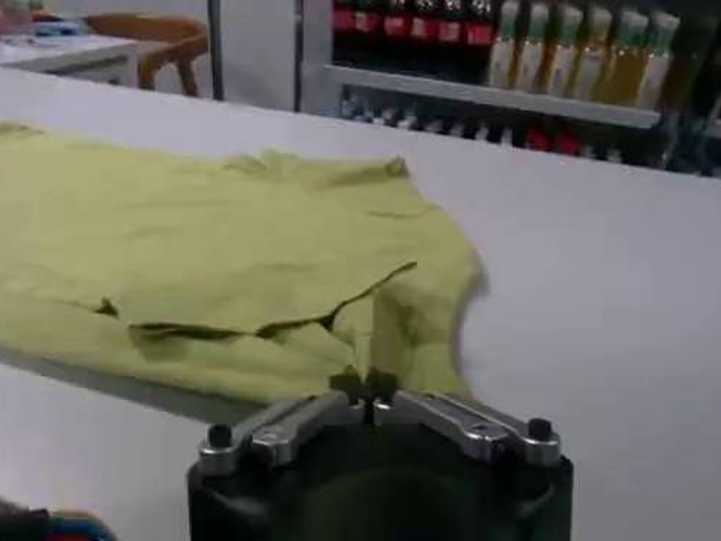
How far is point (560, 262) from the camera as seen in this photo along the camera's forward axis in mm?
392

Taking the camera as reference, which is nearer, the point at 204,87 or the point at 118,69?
the point at 118,69

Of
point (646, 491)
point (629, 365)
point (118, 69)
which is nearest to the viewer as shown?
point (646, 491)

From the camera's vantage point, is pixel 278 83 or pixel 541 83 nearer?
pixel 541 83

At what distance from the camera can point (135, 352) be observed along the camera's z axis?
0.26 m

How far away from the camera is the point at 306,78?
132.1 cm

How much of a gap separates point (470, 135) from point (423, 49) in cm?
27.7

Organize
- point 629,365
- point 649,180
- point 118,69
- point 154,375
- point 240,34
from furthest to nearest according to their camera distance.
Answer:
point 240,34
point 118,69
point 649,180
point 629,365
point 154,375

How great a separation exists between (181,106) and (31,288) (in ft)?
1.46

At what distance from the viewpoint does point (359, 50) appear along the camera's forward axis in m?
1.35

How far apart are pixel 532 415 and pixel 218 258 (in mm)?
231

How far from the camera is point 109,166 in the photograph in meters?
0.47

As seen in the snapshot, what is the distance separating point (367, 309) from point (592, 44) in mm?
1199

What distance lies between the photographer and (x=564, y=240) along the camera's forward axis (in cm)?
42.6

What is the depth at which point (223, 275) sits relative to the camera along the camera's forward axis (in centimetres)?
32.7

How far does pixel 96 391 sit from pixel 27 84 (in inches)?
27.58

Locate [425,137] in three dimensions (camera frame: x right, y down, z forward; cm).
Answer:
(8.5, -17.4, 64.4)

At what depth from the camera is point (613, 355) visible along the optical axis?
11.70 inches

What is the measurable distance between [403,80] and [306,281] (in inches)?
43.91

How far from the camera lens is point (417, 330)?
0.30 metres

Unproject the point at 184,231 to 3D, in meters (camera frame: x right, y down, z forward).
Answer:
(-0.139, -0.030, 0.380)

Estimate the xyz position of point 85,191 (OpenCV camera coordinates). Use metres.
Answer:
(-0.245, -0.070, 0.428)

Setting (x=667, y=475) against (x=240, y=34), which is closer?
(x=667, y=475)
